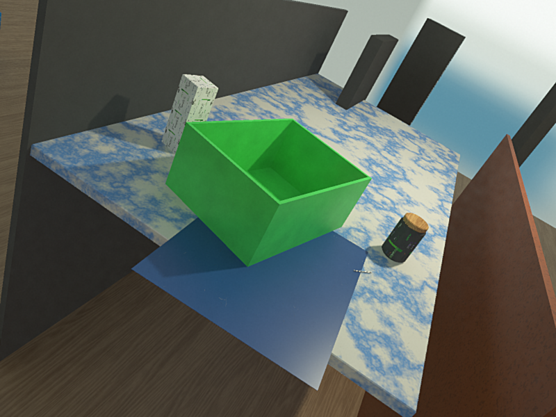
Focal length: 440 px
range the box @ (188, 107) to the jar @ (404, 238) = 0.66 m
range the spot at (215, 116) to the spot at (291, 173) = 0.38 m
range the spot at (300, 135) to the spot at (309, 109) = 0.78 m
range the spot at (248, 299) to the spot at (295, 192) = 0.50 m
